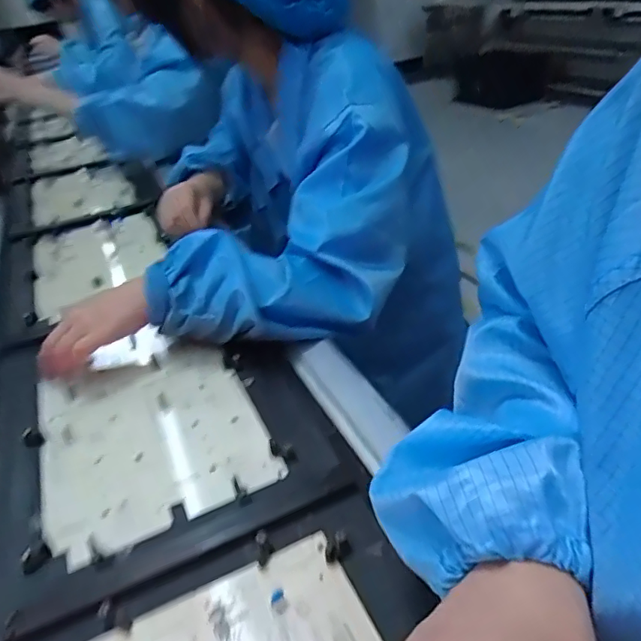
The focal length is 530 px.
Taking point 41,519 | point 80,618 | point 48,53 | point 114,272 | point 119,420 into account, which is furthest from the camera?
point 48,53

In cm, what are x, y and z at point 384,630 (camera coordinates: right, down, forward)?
(3.7, 17.7, 30.3)

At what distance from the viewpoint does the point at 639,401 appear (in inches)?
8.19

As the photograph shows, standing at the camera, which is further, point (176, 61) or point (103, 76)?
point (103, 76)

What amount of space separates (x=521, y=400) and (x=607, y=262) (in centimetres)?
13.1

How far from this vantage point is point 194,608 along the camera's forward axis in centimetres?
32.1

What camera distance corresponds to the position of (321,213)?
55.8cm

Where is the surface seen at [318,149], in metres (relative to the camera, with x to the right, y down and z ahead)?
(-0.002, -0.186, 0.581)

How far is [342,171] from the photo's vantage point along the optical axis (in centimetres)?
56.2

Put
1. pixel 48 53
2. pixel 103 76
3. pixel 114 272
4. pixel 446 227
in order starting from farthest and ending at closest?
pixel 48 53 > pixel 103 76 > pixel 446 227 > pixel 114 272

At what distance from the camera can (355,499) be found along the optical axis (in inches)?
14.77

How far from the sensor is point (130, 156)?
3.404 feet

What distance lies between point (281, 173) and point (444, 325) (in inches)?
13.44

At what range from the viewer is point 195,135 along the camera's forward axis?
106.9cm

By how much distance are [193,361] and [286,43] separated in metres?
0.368

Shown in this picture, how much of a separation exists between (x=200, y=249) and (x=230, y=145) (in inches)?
14.23

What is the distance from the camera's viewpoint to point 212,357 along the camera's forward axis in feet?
1.737

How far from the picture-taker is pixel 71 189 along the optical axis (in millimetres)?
994

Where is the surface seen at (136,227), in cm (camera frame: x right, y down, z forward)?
(-28.3, -14.3, 82.0)

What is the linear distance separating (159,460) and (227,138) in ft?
1.781

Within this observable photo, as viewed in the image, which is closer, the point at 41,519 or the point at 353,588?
the point at 353,588

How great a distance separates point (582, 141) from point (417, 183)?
398 mm

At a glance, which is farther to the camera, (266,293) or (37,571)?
(266,293)
